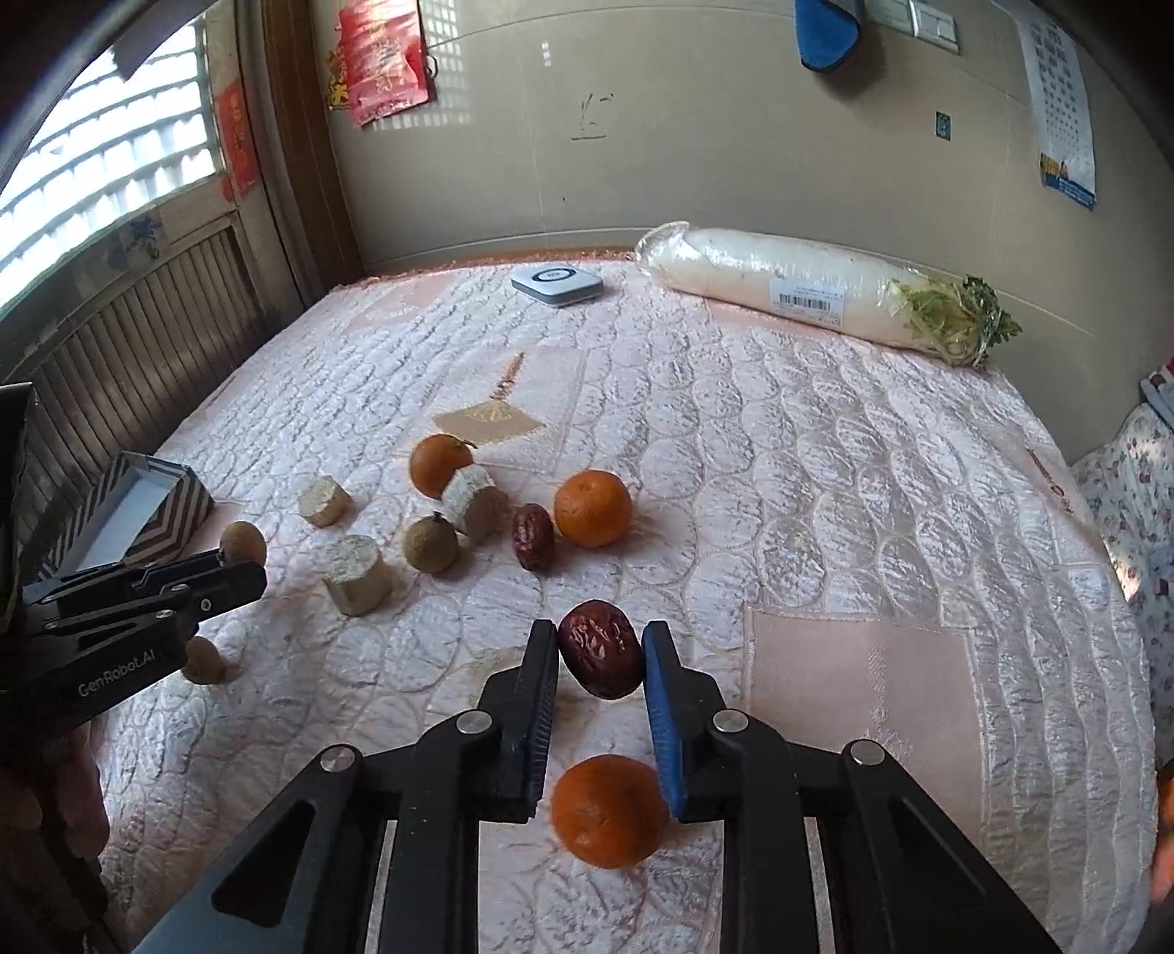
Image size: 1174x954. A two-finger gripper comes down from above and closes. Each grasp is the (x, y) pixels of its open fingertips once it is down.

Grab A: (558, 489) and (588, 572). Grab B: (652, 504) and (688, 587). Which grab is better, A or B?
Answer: A

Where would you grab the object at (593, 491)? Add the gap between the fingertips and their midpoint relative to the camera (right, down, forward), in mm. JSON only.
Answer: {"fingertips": [[555, 610], [581, 465]], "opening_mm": 78, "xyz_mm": [-8, 3, 190]}

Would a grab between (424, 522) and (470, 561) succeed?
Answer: Yes

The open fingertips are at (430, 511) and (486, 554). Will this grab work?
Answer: Yes

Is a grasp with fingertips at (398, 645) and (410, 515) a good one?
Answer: No

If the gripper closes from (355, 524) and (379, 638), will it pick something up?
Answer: Yes

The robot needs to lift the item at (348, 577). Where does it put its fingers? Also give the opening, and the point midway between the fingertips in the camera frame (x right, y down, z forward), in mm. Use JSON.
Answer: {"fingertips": [[346, 648], [376, 520]], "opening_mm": 70, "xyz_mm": [-103, 26, 183]}

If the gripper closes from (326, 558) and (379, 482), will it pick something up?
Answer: No

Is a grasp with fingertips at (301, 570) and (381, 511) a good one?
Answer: No

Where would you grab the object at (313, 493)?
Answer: [[291, 534], [360, 481]]

